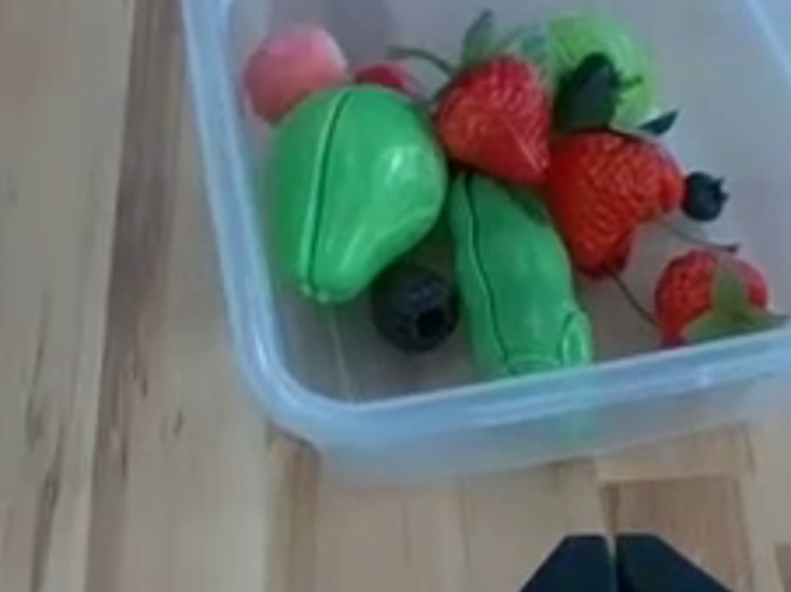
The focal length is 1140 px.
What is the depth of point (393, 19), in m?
0.34
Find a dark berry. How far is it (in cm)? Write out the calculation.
Position in the image: (411, 296)
Opposite edges: (372, 308), (460, 308)
Size in the image = 460 − 372 = 88 px
Physical size ≈ 2.5 cm
Depth = focal length × physical size / size in the image = 1140 × 2.5 / 88 = 32.4 cm
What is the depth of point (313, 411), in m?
0.24
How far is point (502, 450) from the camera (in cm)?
29.4
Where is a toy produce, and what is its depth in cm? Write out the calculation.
Position in the image: (358, 169)
Opposite edges: (358, 89), (358, 292)
Size in the image = 292 − 89 = 203 px
Physical size ≈ 5.5 cm
Depth = focal length × physical size / size in the image = 1140 × 5.5 / 203 = 30.9 cm
